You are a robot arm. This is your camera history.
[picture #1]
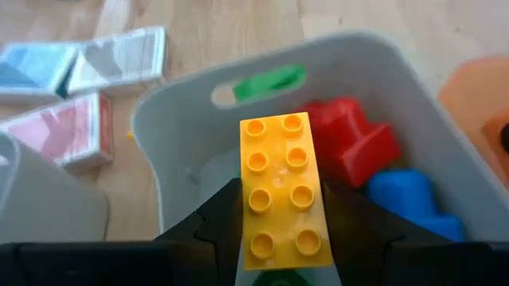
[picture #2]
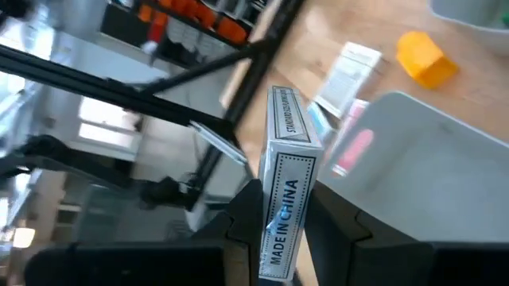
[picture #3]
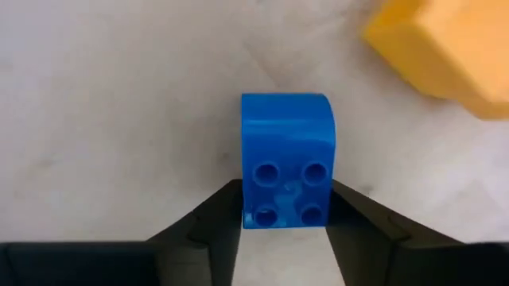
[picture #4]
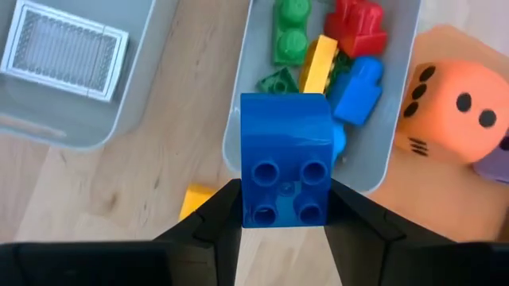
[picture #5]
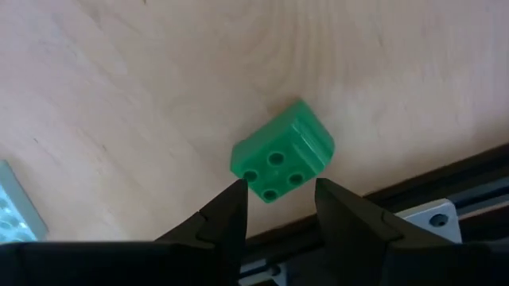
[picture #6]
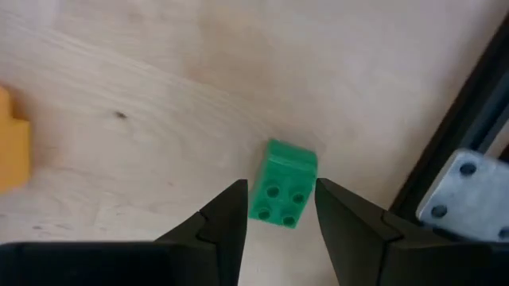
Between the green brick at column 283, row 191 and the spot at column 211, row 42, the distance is 3.8 in.
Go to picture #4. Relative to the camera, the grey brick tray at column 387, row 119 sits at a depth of 8.6 in.
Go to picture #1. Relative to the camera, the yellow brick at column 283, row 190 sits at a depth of 3.9 in.
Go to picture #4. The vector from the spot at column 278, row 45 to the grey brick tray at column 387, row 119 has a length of 4.7 in.
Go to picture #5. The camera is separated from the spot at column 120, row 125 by 5.4 in.
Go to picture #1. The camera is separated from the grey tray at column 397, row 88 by 5.0 in.
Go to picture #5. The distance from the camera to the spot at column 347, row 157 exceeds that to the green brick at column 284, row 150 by 1.1 in.
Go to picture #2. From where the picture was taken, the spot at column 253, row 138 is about 21.7 in away.
